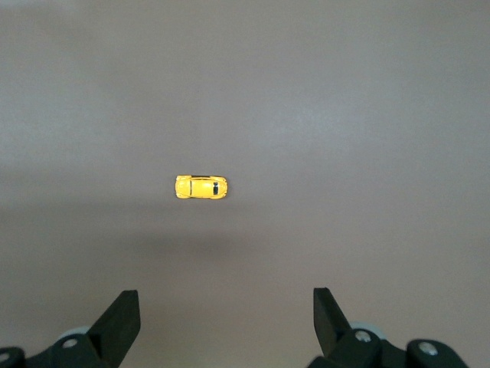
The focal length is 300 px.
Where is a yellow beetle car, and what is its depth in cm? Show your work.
Pixel: (189, 185)
Opposite edges: (175, 186), (226, 187)
Span in the image = √((226 - 175)² + (187 - 186)²) = 51 px
Actual span ≈ 10.0 cm
Distance = focal length × actual span / span in the image = 300 × 10.0 / 51 = 58.8 cm
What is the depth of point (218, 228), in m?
0.616
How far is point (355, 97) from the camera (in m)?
0.574
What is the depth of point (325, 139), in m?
0.585
